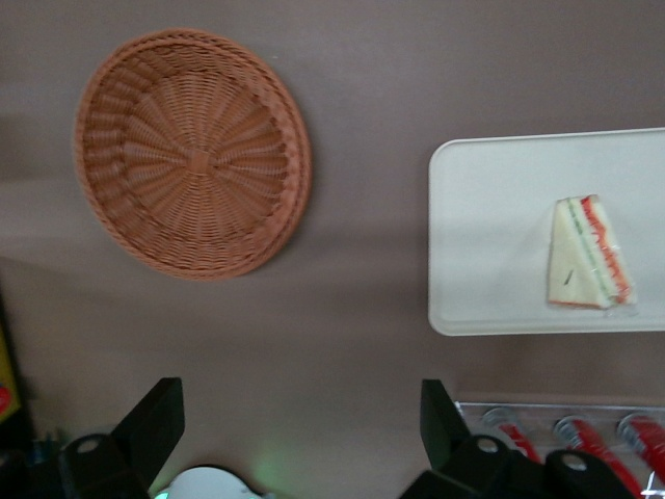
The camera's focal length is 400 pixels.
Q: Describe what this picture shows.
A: A view from a robot gripper over a grey surface with a round wicker basket, a white tray holding a wrapped triangular sandwich, and some red cans in a clear holder at the bottom right.
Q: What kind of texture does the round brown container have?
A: A woven wicker texture
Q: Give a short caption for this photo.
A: Gripper above a basket and a sandwich tray
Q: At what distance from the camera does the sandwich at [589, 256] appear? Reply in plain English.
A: 46.8 cm from the camera.
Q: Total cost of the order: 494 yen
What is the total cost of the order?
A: 494 yen
